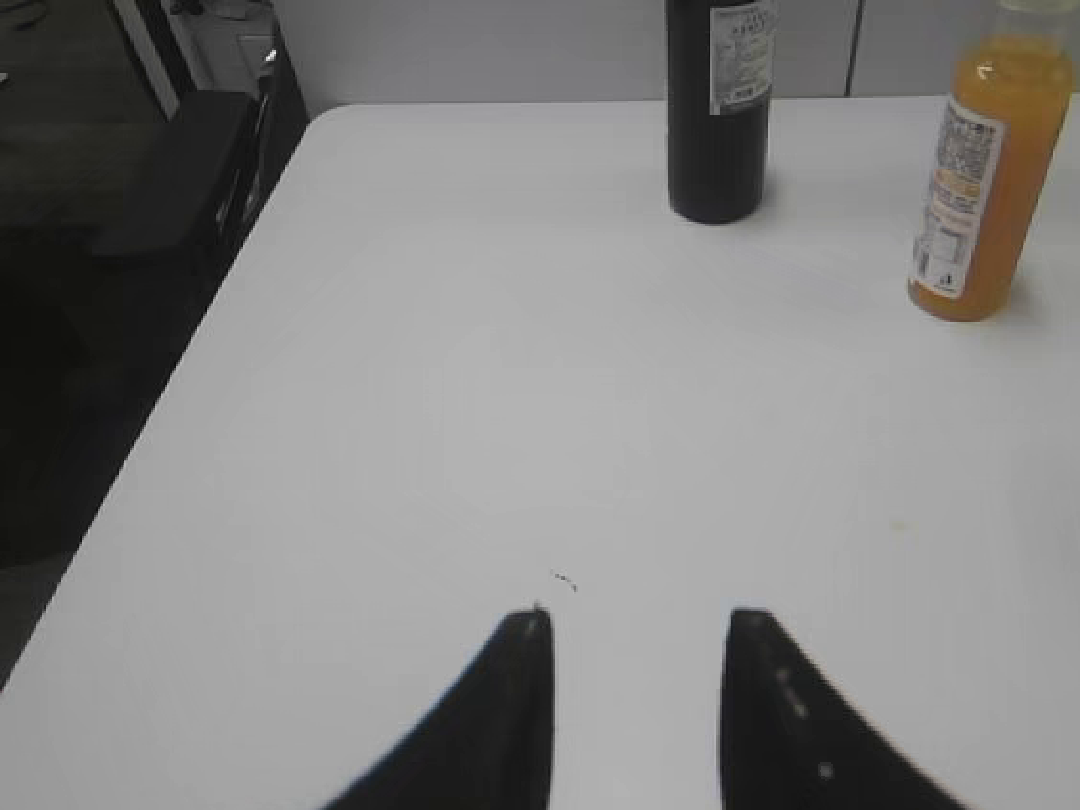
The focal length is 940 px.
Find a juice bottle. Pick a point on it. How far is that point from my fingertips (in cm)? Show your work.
Where the fingertips would meet: at (635, 683), depth ≈ 12.0 cm
Juice bottle: at (1015, 85), depth ≈ 40.9 cm
Ahead = object depth − fingertip depth = 40.9 − 12.0 = 28.9 cm
Right of the fingertips ≈ 16.9 cm
Down from the fingertips ≈ -18.1 cm
Distance = √(ahead² + right² + down²) = √(28.9² + 16.9² + (-18.1)²) = 38.1 cm
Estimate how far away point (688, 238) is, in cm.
57.2
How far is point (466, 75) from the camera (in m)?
0.672
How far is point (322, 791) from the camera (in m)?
0.353
